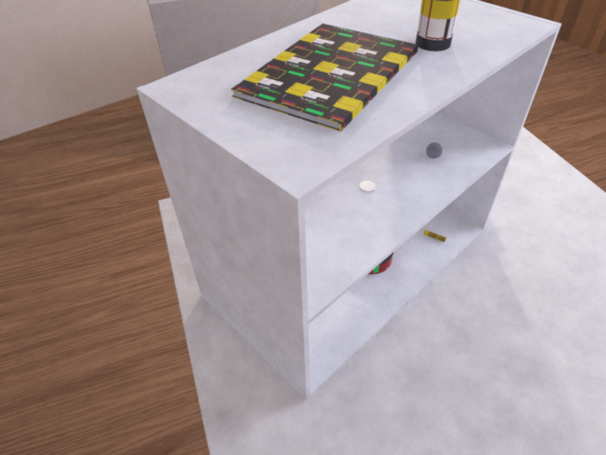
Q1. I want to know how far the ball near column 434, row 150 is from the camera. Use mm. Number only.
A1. 743

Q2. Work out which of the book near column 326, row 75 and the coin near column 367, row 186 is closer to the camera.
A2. book

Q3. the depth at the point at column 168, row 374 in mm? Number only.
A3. 1743

